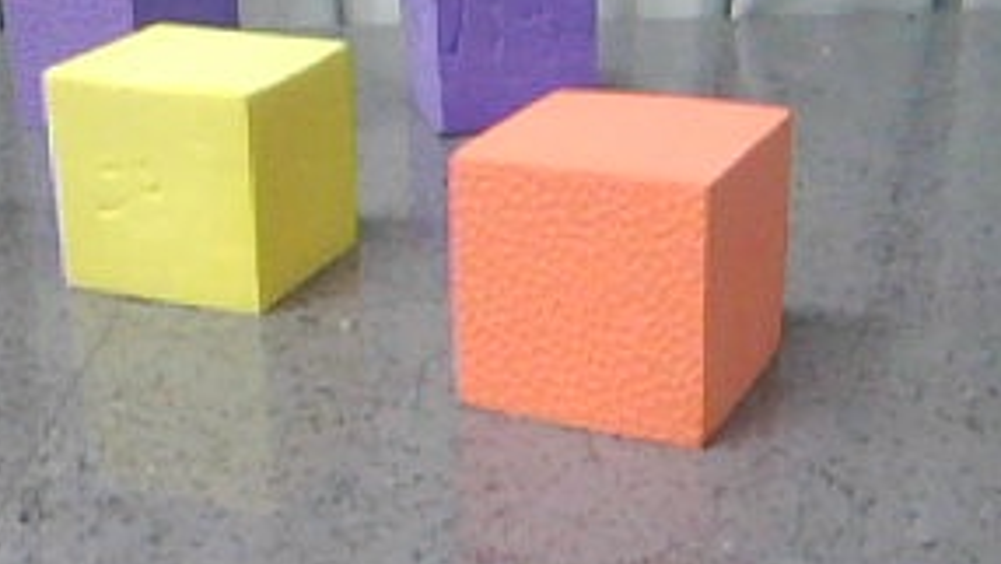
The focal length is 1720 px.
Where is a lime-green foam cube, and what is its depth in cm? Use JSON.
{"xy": [204, 141], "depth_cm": 44.0}
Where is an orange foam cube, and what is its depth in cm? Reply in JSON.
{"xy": [617, 215], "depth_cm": 36.0}
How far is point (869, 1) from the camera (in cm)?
75.3
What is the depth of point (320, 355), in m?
0.427
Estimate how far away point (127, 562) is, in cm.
33.7
